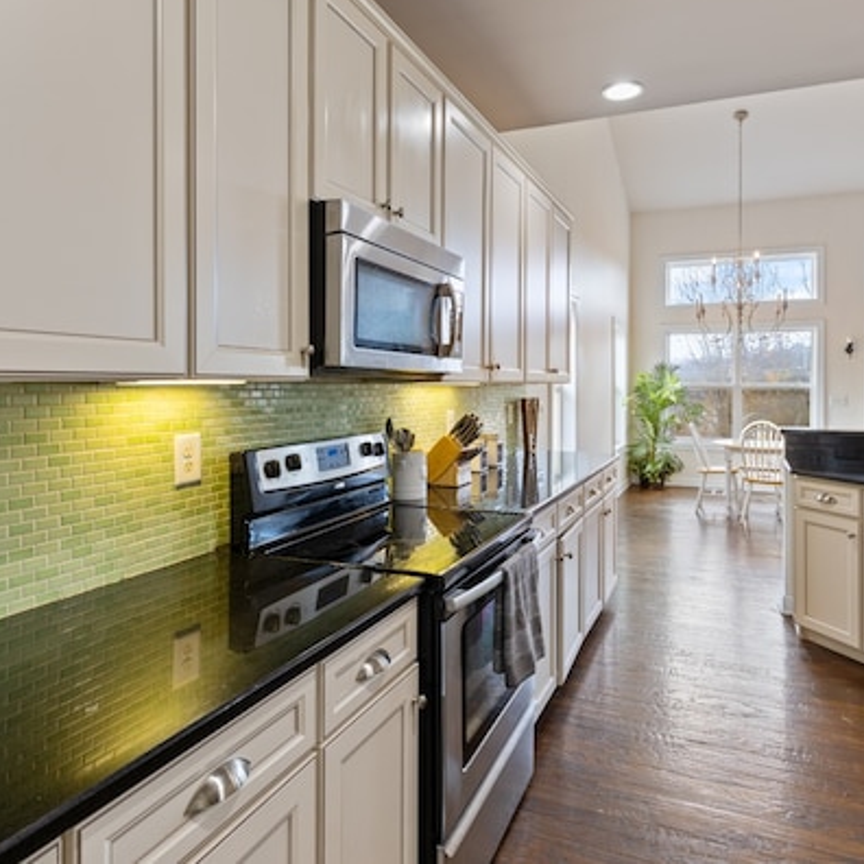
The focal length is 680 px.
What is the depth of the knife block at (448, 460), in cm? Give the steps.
Edges: (446, 434), (446, 487)
Actual span ≈ 21.0 cm
Apparent span = 487 - 434 = 53 px
Depth = focal length · actual span / apparent span = 680 · 21.0 / 53 = 269.4 cm
